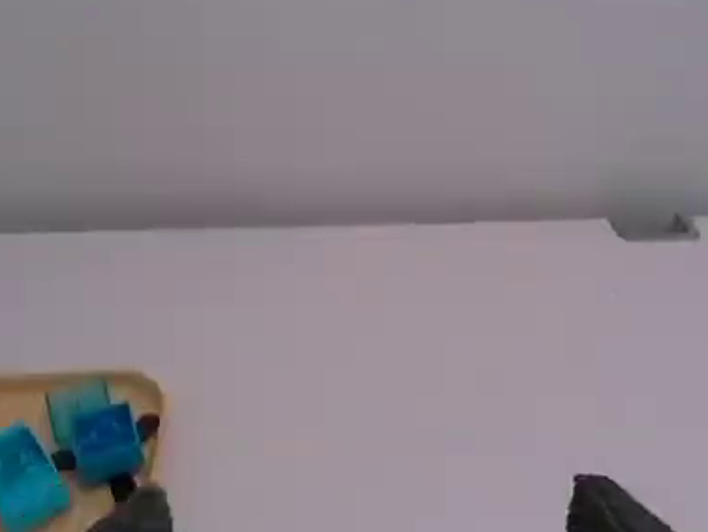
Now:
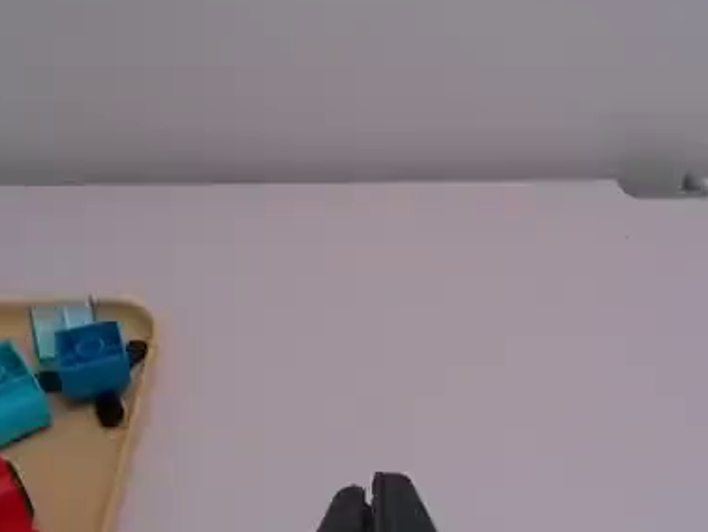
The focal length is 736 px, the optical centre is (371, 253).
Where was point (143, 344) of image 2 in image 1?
[154, 418]
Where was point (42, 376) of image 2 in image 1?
[57, 456]
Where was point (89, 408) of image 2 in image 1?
[104, 488]
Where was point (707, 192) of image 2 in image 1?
[697, 233]
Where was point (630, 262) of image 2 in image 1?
[620, 316]
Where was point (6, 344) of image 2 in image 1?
[24, 428]
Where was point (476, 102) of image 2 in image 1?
[472, 145]
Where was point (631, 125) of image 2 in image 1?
[626, 163]
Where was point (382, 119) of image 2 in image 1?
[380, 163]
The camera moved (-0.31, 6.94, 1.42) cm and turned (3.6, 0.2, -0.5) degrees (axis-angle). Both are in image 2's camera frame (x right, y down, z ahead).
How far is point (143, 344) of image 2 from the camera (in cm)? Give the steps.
Same point in image 1: (154, 418)
Lens distortion: small
With the camera's turn undone = (154, 418) rotated by (-3.6, -0.2, 0.5) degrees = (146, 466)
Shift in y = 466 − 344 = 122 px
Pixels from centre = 466 − 253 = 213 px
Depth = (focal length × move down − pixels from centre × move ahead) ÷ shift = (736 × 6.94 − 213 × 1.42) ÷ 122 = (5107.84 − 302.46) ÷ 122 = 4805.38 ÷ 122 = 39.4 cm
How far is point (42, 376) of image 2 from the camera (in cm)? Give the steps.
Same point in image 1: (57, 456)
Lens distortion: small
With the camera's turn undone = (57, 456) rotated by (-3.6, -0.2, 0.5) degrees = (46, 504)
Shift in y = 504 − 376 = 128 px
Pixels from centre = 504 − 253 = 251 px
Depth = (focal length × move down − pixels from centre × move ahead) ÷ shift = (736 × 6.94 − 251 × 1.42) ÷ 128 = (5107.84 − 356.42) ÷ 128 = 4751.42 ÷ 128 = 37.1 cm
